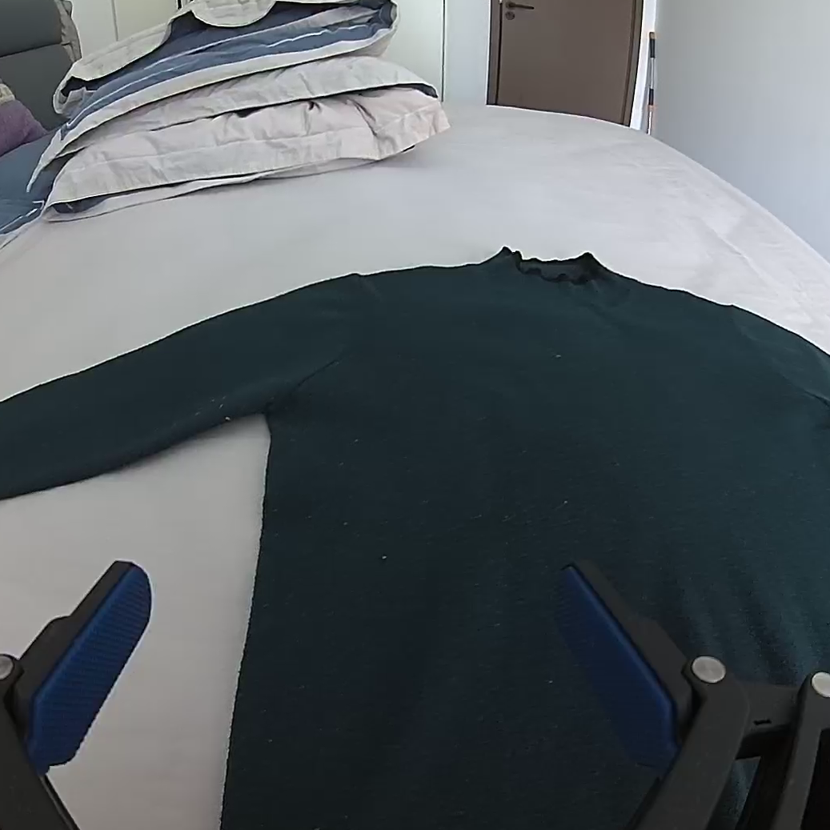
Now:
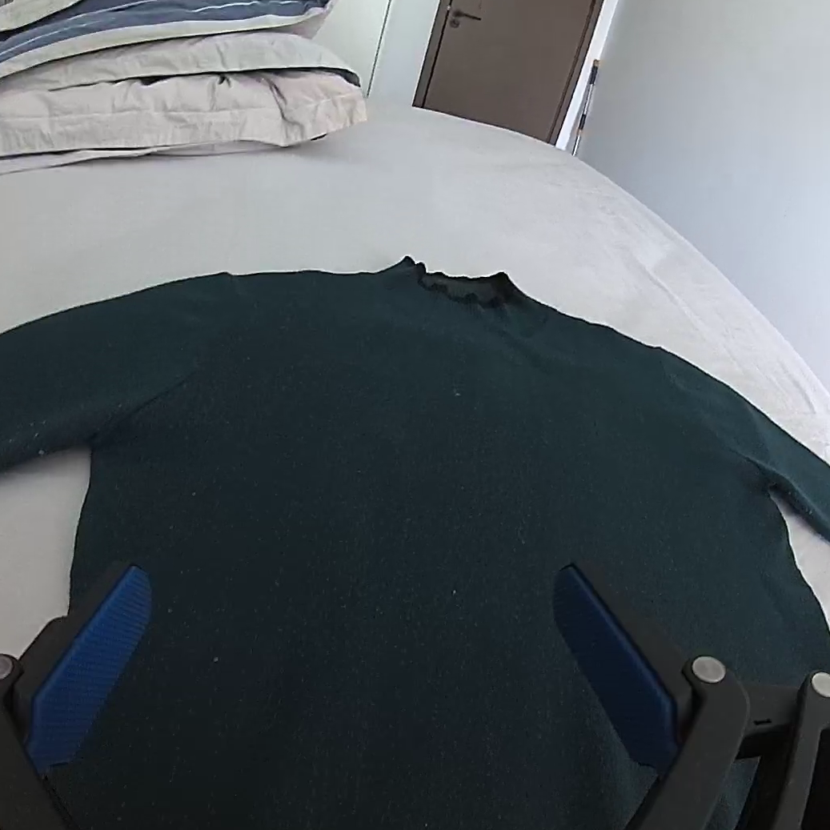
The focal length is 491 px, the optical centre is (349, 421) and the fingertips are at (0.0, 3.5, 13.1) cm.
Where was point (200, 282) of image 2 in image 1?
[334, 283]
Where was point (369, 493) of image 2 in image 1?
[492, 436]
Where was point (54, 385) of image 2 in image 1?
[226, 370]
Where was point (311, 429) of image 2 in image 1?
[443, 389]
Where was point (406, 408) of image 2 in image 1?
[517, 369]
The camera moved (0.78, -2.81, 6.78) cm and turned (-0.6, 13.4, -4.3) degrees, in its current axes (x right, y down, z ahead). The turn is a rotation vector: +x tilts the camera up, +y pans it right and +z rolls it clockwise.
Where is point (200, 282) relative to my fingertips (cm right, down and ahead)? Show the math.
In image 1: (334, 283)
Lens distortion: too large to triangulate
Depth ~ 33.5 cm
Right of the camera ~ -10.8 cm
Down from the camera ~ -10.1 cm
Offset = (right, down, depth) - fingertips = (-10.8, -10.1, 33.5) - (0.0, 3.5, 13.1) = (-10.8, -13.6, 20.4) cm
Would the fingertips close on that exact spot? no
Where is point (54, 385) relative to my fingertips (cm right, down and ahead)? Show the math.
In image 1: (226, 370)
Lens distortion: too large to triangulate
Depth ~ 24.3 cm
Right of the camera ~ -16.9 cm
Down from the camera ~ -2.0 cm
Offset = (right, down, depth) - fingertips = (-16.9, -2.0, 24.3) - (0.0, 3.5, 13.1) = (-16.9, -5.5, 11.2) cm
Would the fingertips close on that exact spot? no
